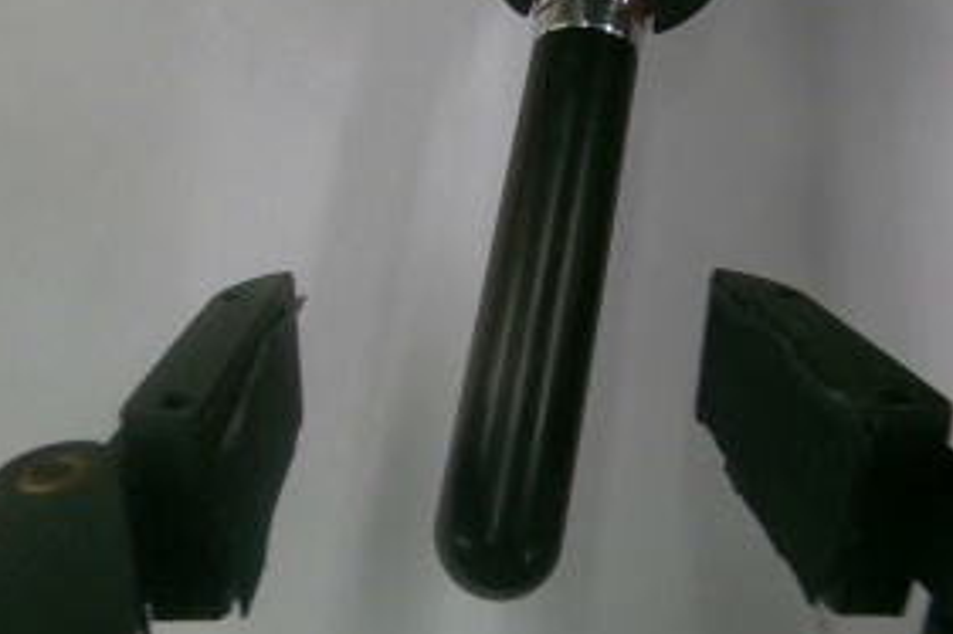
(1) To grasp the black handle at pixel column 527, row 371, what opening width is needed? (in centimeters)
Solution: My estimate is 1.5 centimeters.
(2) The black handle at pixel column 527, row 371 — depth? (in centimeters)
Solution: About 9.3 centimeters from the camera.
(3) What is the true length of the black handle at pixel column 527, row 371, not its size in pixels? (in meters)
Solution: I'd guess 0.077 meters.
